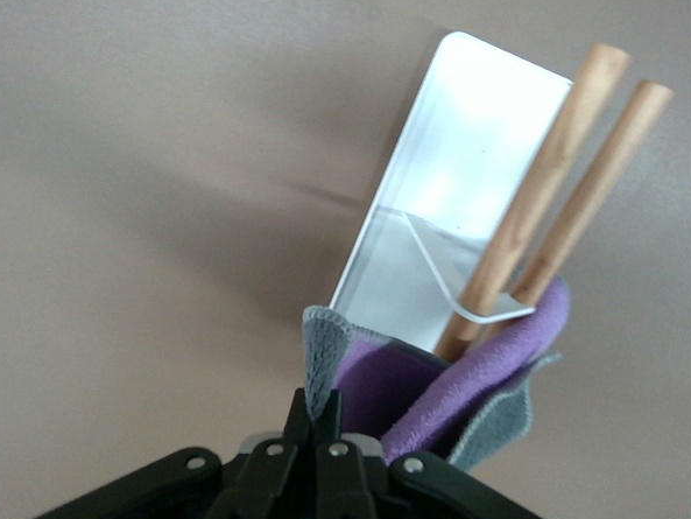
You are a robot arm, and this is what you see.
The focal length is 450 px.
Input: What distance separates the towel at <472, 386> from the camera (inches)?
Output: 8.0
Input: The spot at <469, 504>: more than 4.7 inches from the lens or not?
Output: no
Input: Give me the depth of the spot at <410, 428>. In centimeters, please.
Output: 18.9
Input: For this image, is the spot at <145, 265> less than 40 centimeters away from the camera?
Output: yes
